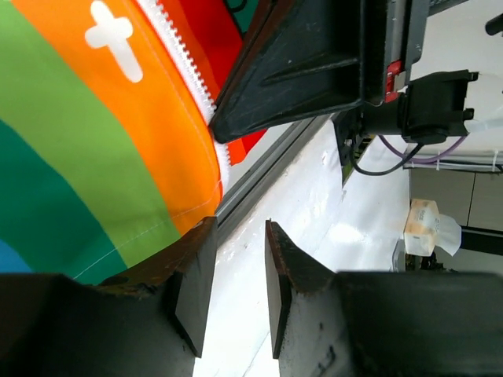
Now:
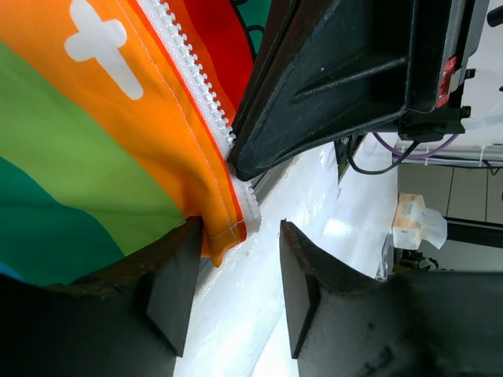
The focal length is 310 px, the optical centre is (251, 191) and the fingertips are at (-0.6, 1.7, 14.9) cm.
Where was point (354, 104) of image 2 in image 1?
[319, 94]
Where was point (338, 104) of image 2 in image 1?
[304, 91]
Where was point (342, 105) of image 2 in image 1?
[308, 93]
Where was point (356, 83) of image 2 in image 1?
[318, 76]
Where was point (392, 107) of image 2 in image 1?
[350, 99]
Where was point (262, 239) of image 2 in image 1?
[261, 234]
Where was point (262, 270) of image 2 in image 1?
[261, 264]
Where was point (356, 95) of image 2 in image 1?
[320, 86]
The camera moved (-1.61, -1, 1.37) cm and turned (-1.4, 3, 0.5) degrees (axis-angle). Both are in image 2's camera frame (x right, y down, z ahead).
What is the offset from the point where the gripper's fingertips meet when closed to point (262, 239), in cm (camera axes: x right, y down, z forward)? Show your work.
Match in image 1: (261, 234)
Lens distortion: small
With the camera's turn undone = (261, 234) rotated by (1.4, -3, -0.5) degrees = (245, 226)
Disparity in x = 245 − 262 = -17 px
Pixels from centre = 245 − 251 = -6 px
Depth = (focal length × move right − pixels from centre × move ahead) ÷ disparity = (310 × (-1.61) − (-6) × 1.37) ÷ (-17) = (-499.1 − (-8.22)) ÷ (-17) = -490.88 ÷ (-17) = 28.9 cm
Right of the camera = (x − centre x) × depth ÷ focal length = (262 − 251) × 28.9 ÷ 310 = 1.0 cm
Down from the camera = (y − centre y) × depth ÷ focal length = (239 − 191) × 28.9 ÷ 310 = 4.5 cm
From the fingertips = (right, down, depth) − fingertips = (1.0, 4.5, 28.9) − (-0.6, 1.7, 14.9) = (1.6, 2.8, 14.0) cm
If I closed now, would that point be between the fingertips? no
